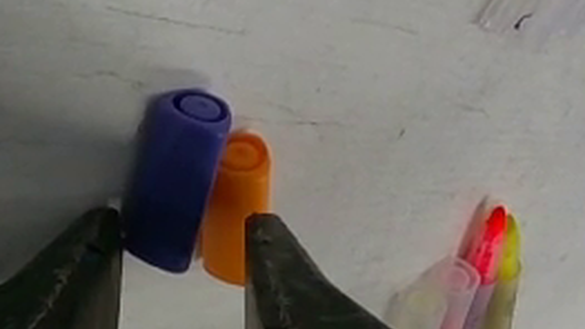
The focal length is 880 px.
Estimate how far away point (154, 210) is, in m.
0.15
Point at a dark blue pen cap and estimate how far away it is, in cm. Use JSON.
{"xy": [185, 123], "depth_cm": 13.8}
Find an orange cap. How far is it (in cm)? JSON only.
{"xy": [243, 170], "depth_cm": 15.4}
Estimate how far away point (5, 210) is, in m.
0.14
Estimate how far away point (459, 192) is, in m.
0.23
